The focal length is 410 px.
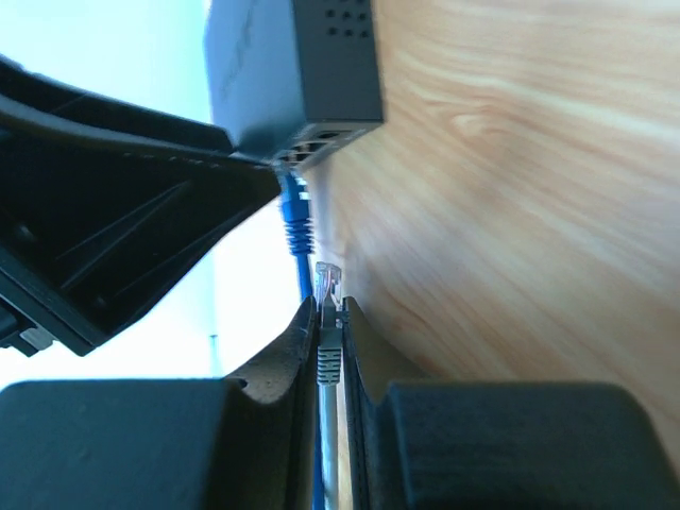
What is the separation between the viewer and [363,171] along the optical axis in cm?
13.5

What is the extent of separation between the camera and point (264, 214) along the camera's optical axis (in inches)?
10.43

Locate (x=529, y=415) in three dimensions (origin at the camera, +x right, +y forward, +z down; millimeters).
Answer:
(15, 32, 13)

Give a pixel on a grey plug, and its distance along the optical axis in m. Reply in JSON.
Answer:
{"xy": [327, 291], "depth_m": 0.142}

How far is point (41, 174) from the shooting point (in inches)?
4.19

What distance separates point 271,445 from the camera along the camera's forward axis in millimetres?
51

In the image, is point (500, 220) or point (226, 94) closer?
point (500, 220)

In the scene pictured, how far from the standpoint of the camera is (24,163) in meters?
0.10

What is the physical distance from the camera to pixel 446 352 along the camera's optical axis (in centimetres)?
10.5

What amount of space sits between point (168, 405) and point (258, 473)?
2.7 cm

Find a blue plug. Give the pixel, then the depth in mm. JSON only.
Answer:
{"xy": [294, 206], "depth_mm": 160}

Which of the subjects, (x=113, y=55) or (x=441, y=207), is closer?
(x=441, y=207)

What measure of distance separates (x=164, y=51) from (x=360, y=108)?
401 mm

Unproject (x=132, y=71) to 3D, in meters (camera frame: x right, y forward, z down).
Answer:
(-0.212, 0.426, -0.190)

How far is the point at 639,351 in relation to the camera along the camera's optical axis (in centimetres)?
6.2

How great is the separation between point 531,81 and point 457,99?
20 mm

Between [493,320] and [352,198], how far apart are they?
0.07m

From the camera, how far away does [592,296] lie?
68 mm

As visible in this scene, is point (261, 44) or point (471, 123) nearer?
point (471, 123)
